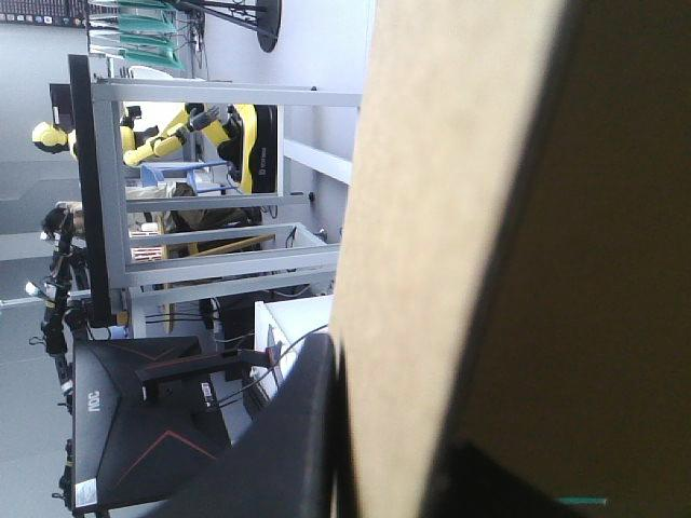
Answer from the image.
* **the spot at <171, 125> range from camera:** 322.5 centimetres
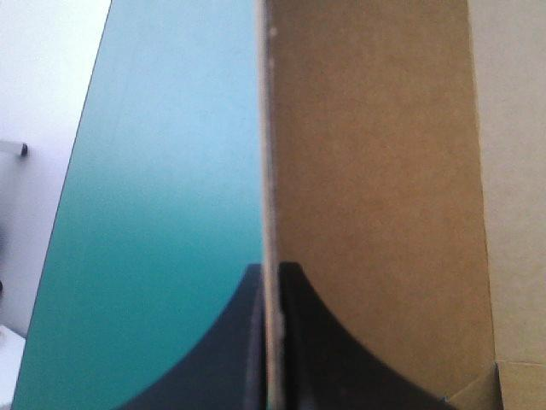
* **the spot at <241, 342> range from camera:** 7.8 centimetres
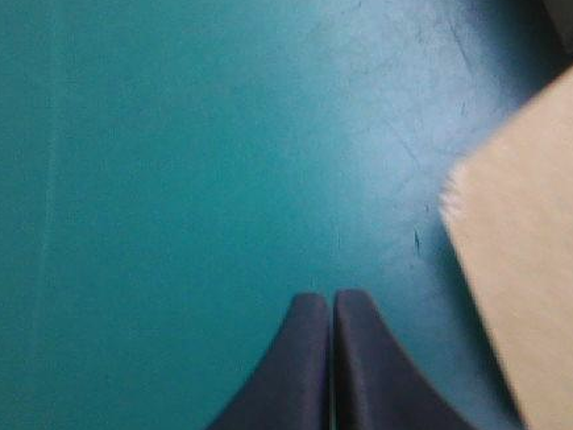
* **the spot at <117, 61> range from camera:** 33.7 centimetres
